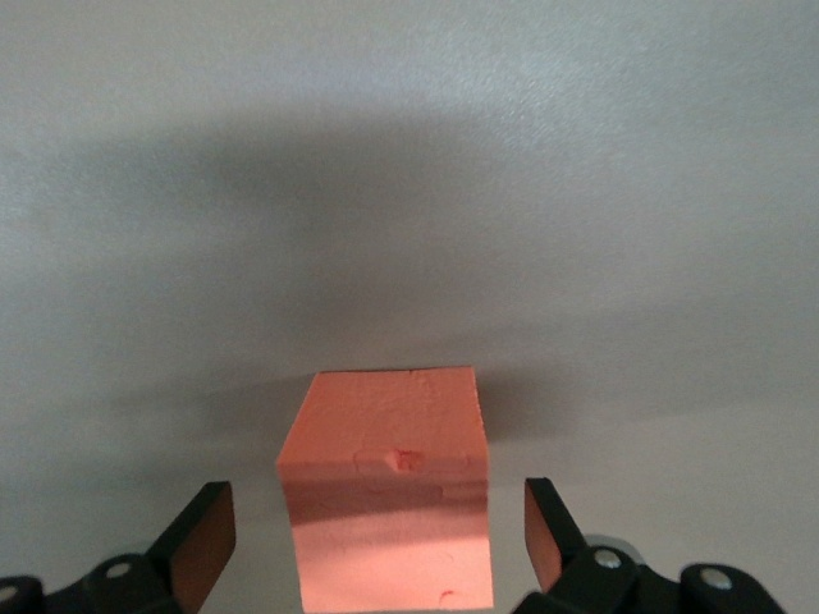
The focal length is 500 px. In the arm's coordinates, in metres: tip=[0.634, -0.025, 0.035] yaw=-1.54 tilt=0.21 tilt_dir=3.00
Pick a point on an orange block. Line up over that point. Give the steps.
Orange block: pixel (390, 500)
Where the gripper would land: (380, 489)
Gap right in the image ≈ 0.004 m
Gap up in the image ≈ 0.012 m, ignoring height (the point only appears below the landing spot because of the viewpoint)
Image right, in the arm's axes = (cos(yaw), sin(yaw)) = (cos(-1.54), sin(-1.54)) = (0.031, -1.000)
Image up, in the arm's axes = (-sin(yaw), cos(yaw)) = (1.000, 0.031)
Move = gap right × image right + gap up × image up = 0.004 × (0.031, -1.000) + 0.012 × (1.000, 0.031) = (0.012, -0.004) m
New position = tip + move = (0.634, -0.025) + (0.012, -0.004) = (0.646, -0.029) m
Distance to move = √(0.012² + (-0.004)²) = 0.013 m
Already lined up (within 0.02 m)? 0.013 < 0.02, so yes
